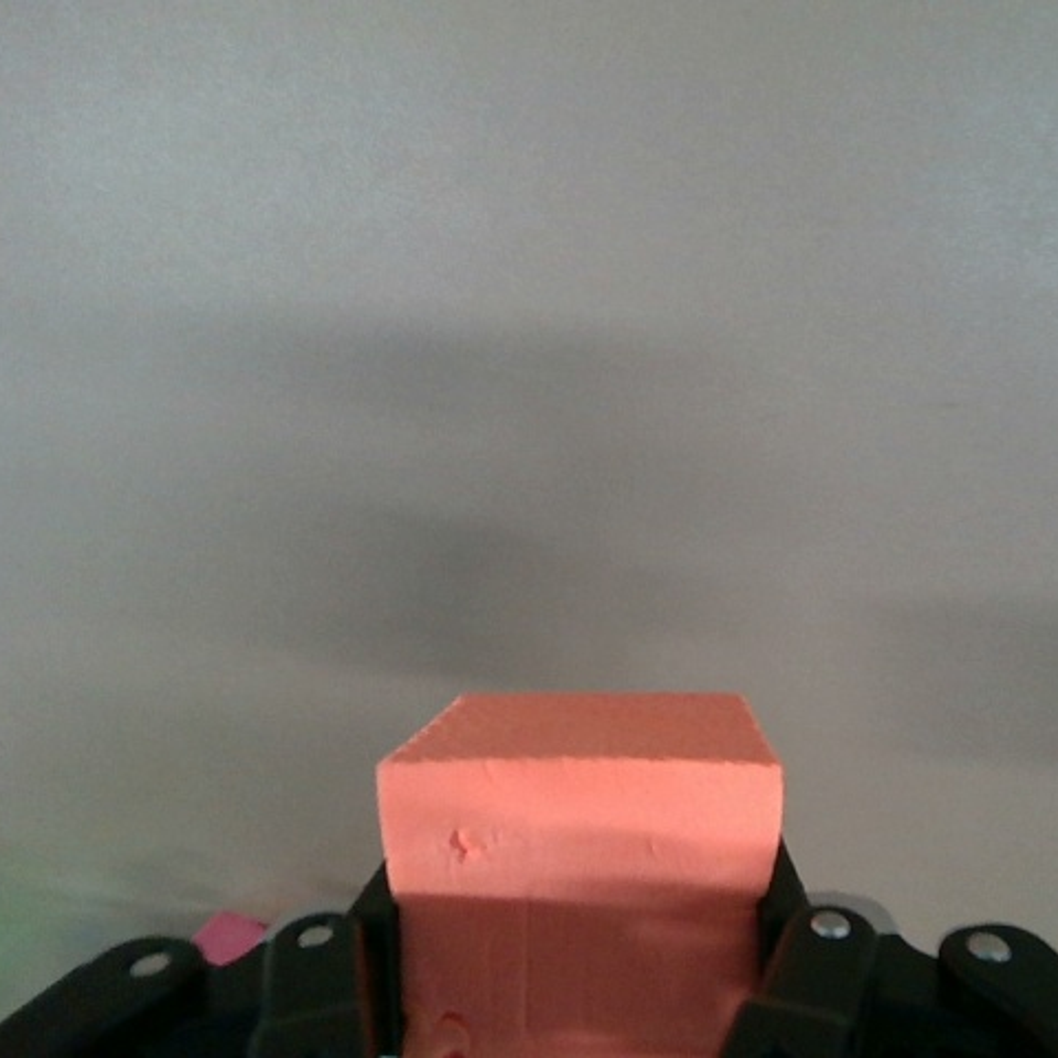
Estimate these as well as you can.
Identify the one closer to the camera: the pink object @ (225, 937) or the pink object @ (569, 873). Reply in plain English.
For the pink object @ (225, 937) versus the pink object @ (569, 873), closer to the camera is the pink object @ (569, 873).
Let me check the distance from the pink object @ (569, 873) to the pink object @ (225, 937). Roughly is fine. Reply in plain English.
The estimated distance from the pink object @ (225, 937) to the pink object @ (569, 873) is 432 mm.
